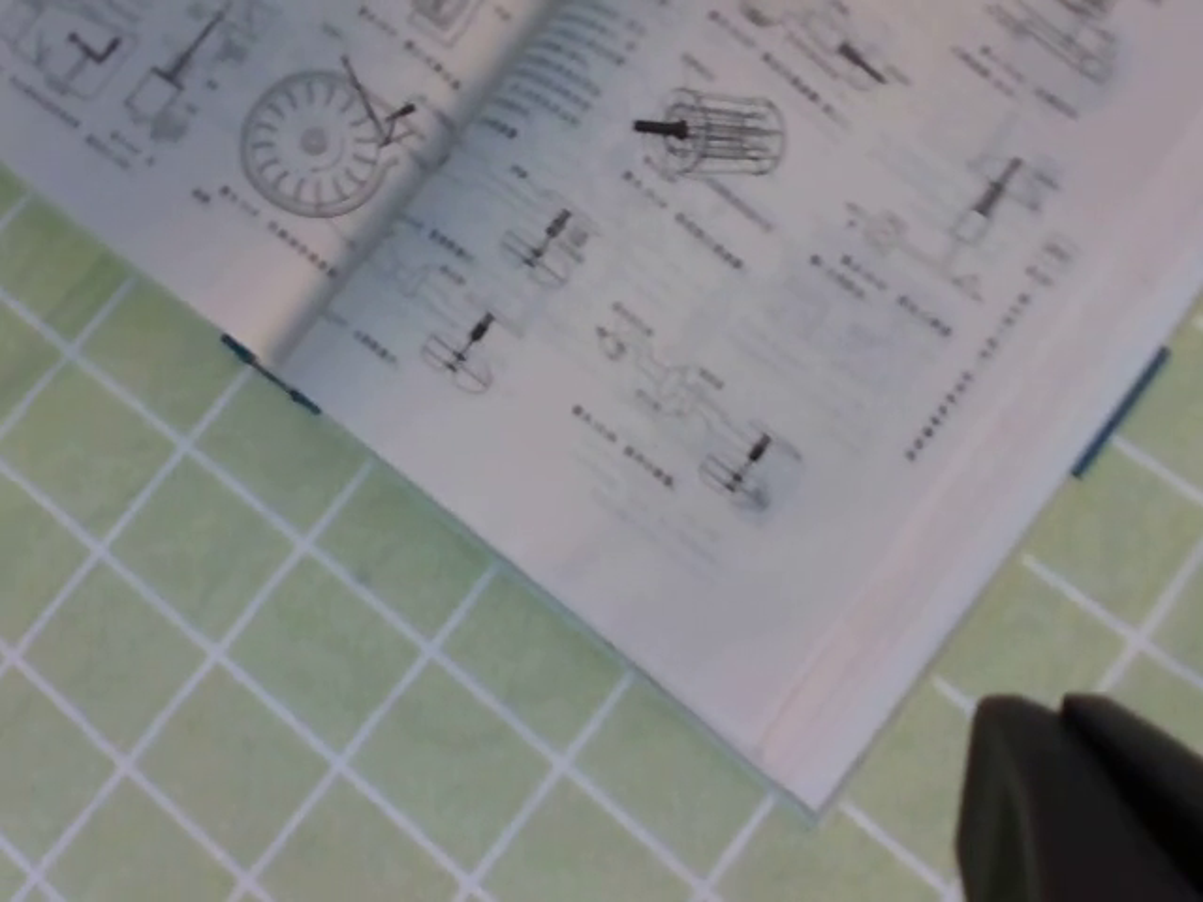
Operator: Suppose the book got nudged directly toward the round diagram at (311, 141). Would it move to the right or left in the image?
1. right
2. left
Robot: 2. left
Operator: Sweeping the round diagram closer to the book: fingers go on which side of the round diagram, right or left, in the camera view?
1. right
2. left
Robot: 2. left
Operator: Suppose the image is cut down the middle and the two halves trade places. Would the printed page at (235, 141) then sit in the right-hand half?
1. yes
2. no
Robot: 1. yes
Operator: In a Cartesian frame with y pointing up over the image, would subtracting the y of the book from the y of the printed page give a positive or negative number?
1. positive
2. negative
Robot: 1. positive
